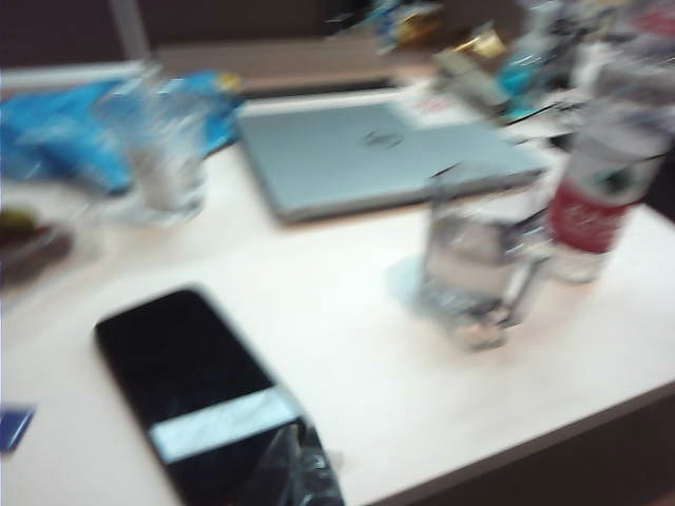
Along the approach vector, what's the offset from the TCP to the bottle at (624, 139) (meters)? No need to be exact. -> ~0.28 metres
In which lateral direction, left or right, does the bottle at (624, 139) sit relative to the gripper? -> right
